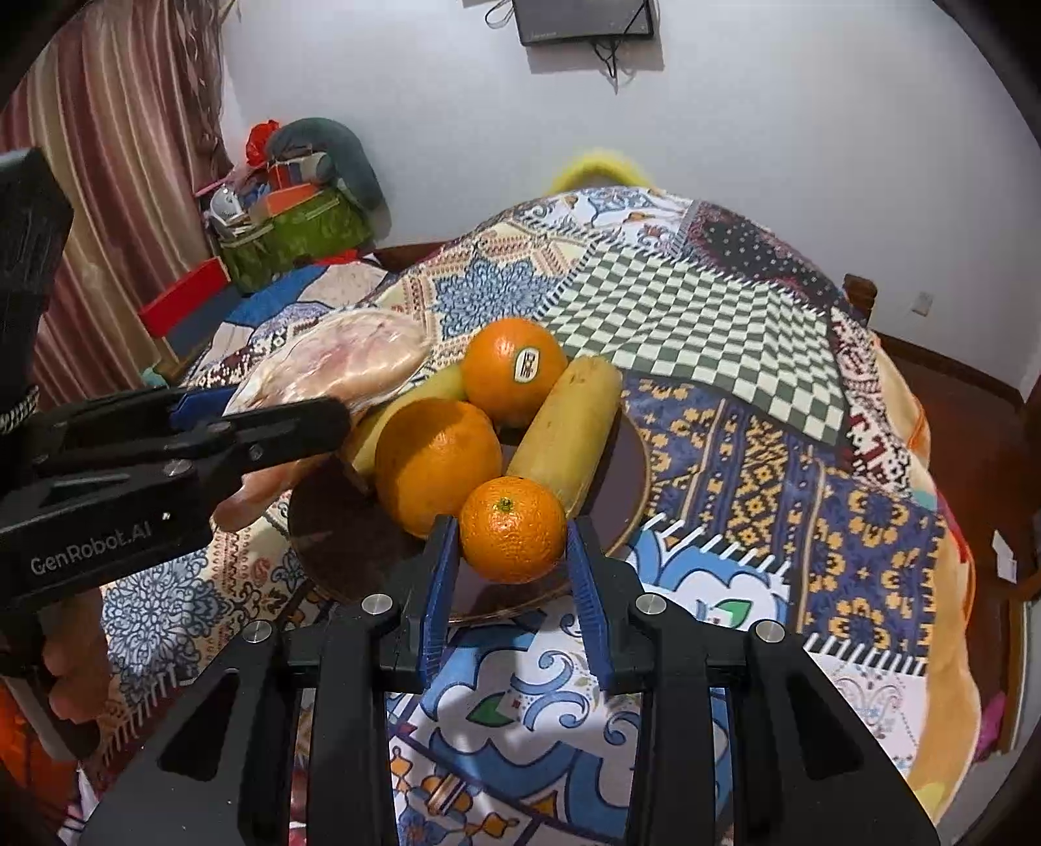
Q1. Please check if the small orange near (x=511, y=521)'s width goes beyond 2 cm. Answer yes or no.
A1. Yes.

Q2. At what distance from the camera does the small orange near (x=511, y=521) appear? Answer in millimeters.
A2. Maybe 110 mm.

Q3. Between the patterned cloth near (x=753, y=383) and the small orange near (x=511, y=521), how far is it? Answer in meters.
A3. Close to 0.211 m.

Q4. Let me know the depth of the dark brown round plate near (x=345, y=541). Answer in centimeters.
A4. Roughly 18.8 cm.

